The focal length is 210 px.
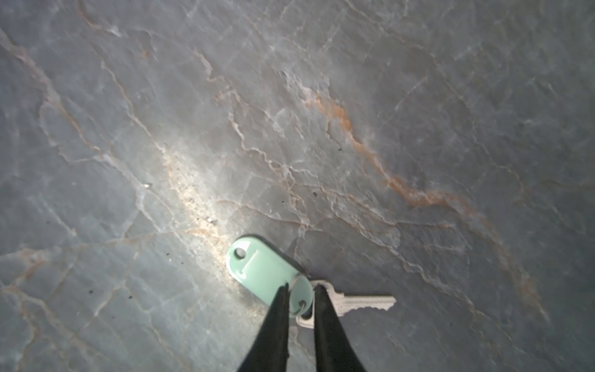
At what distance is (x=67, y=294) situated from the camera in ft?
0.341

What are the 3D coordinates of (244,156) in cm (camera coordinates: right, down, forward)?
(-2.8, -1.0, 10.3)

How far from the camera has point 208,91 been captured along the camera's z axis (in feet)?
0.329

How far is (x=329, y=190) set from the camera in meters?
0.106

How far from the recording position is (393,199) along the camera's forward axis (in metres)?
0.108

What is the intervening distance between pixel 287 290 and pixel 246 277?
21 mm

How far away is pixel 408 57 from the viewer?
104 mm

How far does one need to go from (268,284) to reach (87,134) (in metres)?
0.110

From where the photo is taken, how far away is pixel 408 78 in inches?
4.11

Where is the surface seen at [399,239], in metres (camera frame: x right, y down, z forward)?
(0.052, 0.030, 0.110)

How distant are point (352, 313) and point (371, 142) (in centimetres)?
8.5

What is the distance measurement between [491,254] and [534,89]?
0.275 feet

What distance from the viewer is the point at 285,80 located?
10.2 cm

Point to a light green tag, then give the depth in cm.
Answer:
(264, 267), 10.6 cm

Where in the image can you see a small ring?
(302,305)

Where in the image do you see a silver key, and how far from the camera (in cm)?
(360,303), 11.1 cm

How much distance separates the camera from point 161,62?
0.323ft

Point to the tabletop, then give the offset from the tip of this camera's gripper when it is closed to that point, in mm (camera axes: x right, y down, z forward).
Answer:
(322, 128), offset (12, -74, 10)

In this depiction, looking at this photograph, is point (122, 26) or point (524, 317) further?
point (524, 317)
